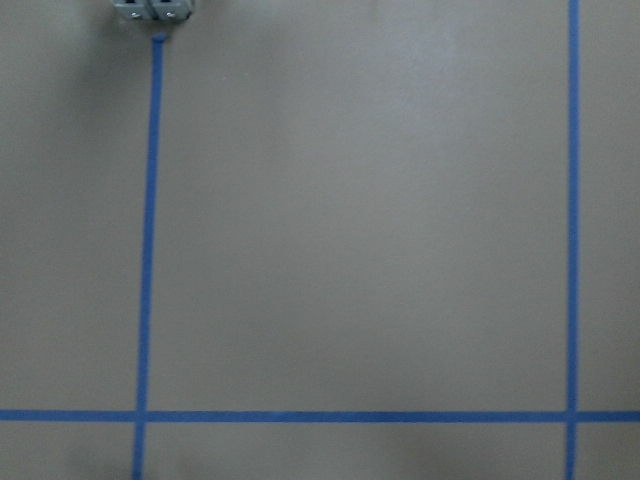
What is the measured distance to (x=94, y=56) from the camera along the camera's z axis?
43.2 cm

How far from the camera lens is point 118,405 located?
0.411 m

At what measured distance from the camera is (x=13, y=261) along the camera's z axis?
42.1 cm

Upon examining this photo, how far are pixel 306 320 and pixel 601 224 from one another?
0.924 ft

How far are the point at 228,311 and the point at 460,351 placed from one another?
0.210m

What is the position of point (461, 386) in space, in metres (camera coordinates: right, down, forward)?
(0.125, 0.131, 0.407)

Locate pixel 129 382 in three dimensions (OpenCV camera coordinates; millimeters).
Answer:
(-170, 129, 412)

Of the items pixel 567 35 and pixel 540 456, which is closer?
pixel 540 456

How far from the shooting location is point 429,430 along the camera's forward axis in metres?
0.405

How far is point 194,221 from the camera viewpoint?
42.0 cm

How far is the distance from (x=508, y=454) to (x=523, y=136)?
0.933 feet

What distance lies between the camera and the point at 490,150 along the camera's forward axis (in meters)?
0.422

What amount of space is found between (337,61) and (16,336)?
38.6 cm

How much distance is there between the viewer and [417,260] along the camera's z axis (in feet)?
1.363

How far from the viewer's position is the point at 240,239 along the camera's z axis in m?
0.419

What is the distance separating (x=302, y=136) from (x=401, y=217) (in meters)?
0.117

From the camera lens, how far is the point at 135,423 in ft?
1.343

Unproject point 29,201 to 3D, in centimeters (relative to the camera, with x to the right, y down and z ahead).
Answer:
(-26.8, -3.4, 42.4)

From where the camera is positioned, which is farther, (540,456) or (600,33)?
(600,33)

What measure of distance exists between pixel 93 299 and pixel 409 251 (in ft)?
0.948
